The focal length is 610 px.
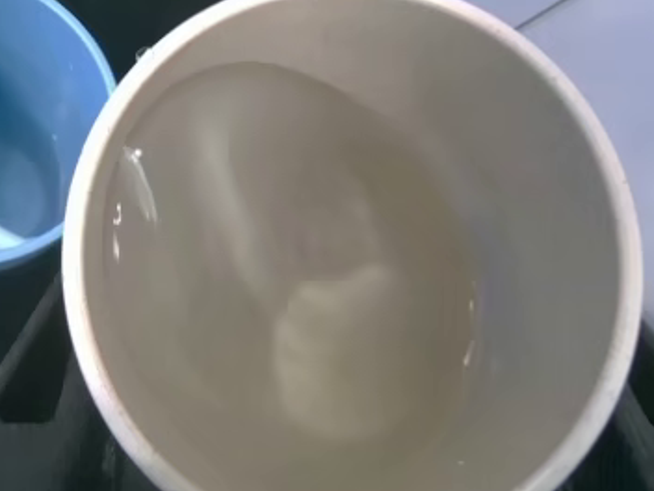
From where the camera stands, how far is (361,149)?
114mm

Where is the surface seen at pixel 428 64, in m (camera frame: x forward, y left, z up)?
(0.096, -0.015, 0.028)

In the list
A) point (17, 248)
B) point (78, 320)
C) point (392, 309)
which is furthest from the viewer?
point (17, 248)

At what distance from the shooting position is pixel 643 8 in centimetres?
26.2

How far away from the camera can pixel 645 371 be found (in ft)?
0.285

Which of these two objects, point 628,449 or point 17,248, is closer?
point 628,449

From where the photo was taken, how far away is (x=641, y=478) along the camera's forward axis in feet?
0.240

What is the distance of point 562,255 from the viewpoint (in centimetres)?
9.1

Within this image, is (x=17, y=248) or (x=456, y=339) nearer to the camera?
(x=456, y=339)

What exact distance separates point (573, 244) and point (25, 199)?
0.211 m

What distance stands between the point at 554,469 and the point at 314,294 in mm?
59

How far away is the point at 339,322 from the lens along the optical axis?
11.8cm

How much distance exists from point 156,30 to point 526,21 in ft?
0.564

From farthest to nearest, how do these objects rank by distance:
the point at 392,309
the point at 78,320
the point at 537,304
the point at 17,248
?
the point at 17,248
the point at 392,309
the point at 537,304
the point at 78,320

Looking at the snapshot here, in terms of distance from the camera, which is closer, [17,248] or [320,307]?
[320,307]

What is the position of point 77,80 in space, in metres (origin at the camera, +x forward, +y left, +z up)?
(0.178, 0.075, 0.049)

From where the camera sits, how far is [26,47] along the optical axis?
179 millimetres

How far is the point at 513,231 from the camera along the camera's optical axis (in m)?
0.103

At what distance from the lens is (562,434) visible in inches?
2.94

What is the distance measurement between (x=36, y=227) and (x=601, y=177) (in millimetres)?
211

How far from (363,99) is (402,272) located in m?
0.034

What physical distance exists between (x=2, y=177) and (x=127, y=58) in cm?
8.1

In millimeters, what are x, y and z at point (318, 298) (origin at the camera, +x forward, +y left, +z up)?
(119, 2, -11)
